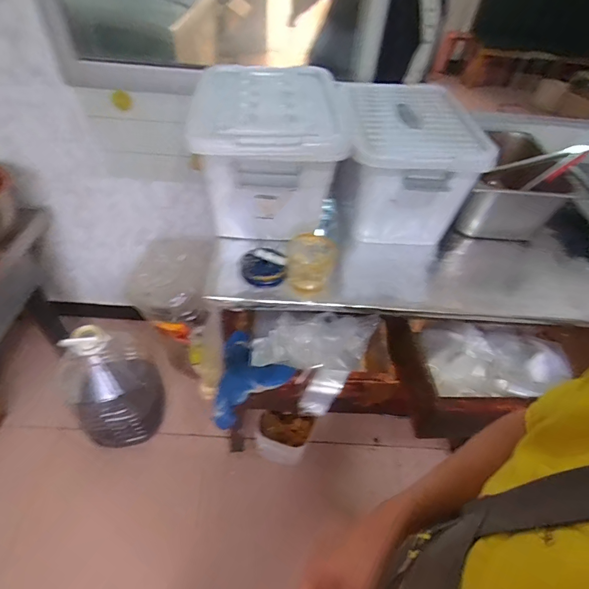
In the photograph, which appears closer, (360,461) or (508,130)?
(508,130)

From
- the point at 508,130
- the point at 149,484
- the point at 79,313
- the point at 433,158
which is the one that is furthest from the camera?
the point at 79,313

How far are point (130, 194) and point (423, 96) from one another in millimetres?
962

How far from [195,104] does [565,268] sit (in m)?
0.999

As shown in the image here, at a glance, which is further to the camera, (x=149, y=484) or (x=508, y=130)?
(x=149, y=484)

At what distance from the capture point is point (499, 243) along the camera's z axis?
99.9 centimetres

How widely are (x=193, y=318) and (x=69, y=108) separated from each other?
71.2cm

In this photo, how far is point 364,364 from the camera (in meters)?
0.868

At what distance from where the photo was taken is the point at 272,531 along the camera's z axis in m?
1.274

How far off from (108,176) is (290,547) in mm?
1360

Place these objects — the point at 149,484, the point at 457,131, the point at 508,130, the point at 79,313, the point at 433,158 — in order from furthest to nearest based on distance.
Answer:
the point at 79,313
the point at 149,484
the point at 508,130
the point at 457,131
the point at 433,158

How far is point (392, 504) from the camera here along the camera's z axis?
399mm

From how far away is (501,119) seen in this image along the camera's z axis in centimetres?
117.0

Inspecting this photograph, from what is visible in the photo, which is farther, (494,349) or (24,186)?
(24,186)

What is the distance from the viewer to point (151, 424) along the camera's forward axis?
1.393m

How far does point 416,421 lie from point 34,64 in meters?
1.311

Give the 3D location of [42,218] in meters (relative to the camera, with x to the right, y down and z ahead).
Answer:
(-0.898, -0.270, 1.361)

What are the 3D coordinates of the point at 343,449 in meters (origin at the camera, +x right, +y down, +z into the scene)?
(0.185, 0.587, 1.446)

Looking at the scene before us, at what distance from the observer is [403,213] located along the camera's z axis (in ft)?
2.754

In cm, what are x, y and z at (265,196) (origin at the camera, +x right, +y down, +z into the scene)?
(-5.9, -20.0, 77.7)

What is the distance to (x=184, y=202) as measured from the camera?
1.316 meters

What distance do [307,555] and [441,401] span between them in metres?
0.875

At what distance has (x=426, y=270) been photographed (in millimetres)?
880
